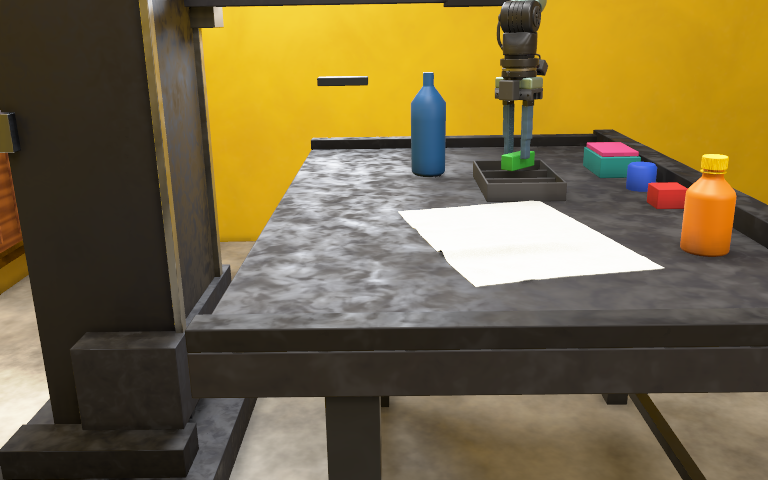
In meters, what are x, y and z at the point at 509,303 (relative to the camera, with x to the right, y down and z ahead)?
(0.142, 0.072, 0.811)

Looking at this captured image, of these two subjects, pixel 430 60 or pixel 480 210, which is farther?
pixel 430 60

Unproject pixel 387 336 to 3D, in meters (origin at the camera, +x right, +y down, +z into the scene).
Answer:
(0.003, 0.094, 0.694)

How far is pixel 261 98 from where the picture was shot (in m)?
3.32

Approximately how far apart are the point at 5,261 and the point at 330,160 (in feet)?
6.46

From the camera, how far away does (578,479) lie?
1666 millimetres

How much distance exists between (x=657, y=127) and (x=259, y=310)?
297.7 centimetres

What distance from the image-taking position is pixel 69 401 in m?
1.69

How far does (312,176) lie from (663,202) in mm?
691

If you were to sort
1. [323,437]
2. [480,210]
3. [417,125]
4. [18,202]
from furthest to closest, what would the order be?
[323,437] > [18,202] > [417,125] > [480,210]

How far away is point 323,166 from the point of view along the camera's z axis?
160.0cm

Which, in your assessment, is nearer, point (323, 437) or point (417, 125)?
point (417, 125)

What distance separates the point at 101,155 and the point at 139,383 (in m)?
0.50

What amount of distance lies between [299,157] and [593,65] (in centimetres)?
142.5

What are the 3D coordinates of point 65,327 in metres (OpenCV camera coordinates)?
(-0.727, 0.200, 1.631)

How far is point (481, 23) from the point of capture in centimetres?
321.8

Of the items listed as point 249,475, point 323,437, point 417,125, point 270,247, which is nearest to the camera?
point 270,247

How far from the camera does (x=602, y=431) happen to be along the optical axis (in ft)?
6.09

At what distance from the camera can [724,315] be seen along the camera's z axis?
70.6 centimetres

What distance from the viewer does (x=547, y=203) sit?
1.25 m

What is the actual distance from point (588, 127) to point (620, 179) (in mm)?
2031

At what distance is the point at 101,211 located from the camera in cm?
155.0

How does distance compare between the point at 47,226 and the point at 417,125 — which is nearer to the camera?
the point at 417,125
